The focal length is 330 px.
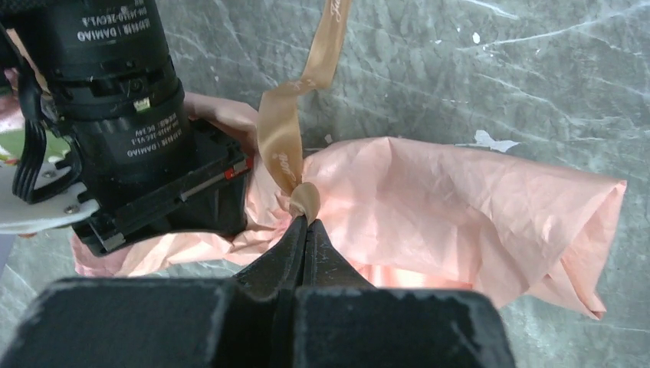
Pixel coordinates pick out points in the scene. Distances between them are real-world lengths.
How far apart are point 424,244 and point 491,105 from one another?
14.1 cm

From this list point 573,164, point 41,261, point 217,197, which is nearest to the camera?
point 217,197

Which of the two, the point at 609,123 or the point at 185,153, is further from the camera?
the point at 609,123

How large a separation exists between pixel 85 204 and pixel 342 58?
21.6 centimetres

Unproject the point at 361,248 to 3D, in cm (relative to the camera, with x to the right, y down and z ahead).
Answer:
(2.3, 3.9, 20.7)

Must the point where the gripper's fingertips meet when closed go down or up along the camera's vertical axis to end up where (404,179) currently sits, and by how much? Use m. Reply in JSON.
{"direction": "up", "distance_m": 0.022}

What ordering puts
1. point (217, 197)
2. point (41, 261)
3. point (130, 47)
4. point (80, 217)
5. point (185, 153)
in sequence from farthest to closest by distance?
point (41, 261) > point (217, 197) > point (185, 153) > point (80, 217) > point (130, 47)

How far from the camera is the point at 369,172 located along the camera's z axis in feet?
0.659

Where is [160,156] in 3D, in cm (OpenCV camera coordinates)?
(-8.7, -1.6, 17.4)

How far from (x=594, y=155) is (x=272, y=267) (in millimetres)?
275

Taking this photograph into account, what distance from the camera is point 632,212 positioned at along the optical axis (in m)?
0.245

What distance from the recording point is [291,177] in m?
0.175

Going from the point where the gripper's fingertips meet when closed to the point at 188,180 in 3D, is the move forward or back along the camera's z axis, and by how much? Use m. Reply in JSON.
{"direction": "forward", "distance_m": 0.037}

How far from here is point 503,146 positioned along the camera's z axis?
0.261 metres

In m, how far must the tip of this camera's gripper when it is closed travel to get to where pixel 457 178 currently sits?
0.090

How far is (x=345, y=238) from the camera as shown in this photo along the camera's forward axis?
0.208 metres

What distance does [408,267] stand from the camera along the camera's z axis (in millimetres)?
198

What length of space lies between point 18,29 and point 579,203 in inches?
10.06

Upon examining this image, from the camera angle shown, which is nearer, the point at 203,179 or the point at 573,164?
the point at 203,179

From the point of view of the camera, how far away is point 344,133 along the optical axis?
0.942 feet

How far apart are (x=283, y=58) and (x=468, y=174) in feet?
0.639

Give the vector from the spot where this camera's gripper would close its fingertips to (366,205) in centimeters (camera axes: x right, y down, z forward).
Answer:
(3.2, -0.5, 5.7)

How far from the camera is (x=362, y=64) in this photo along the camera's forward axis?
281 mm

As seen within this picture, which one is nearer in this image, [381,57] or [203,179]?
[203,179]

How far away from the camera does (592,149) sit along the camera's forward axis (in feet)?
0.815

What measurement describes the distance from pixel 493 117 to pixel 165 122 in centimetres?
23.6

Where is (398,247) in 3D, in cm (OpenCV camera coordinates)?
(4.5, 3.7, 20.0)
